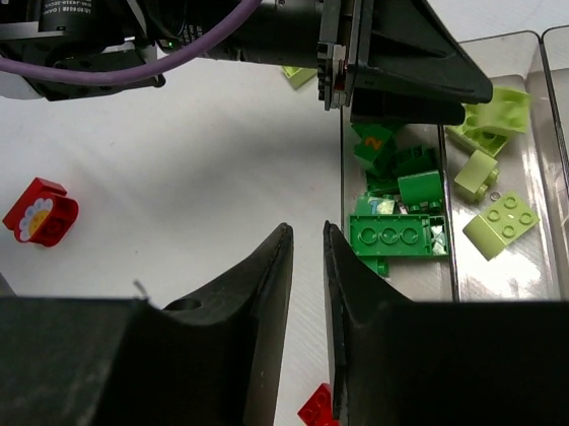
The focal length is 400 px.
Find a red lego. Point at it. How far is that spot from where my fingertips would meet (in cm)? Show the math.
Where the fingertips would meet: pixel (308, 232), depth ≈ 14.9 cm
Red lego: pixel (42, 215), depth ≈ 43.5 cm
Ahead = object depth - fingertip depth = 43.5 - 14.9 = 28.6 cm
Right of the fingertips ≈ -30.7 cm
Down from the fingertips ≈ 1.3 cm
Total distance = sqrt(ahead^2 + right^2 + down^2) = sqrt(28.6^2 + (-30.7)^2 + 1.3^2) = 42.0 cm
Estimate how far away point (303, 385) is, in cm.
33.3
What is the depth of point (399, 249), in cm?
30.5
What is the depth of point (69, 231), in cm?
45.9
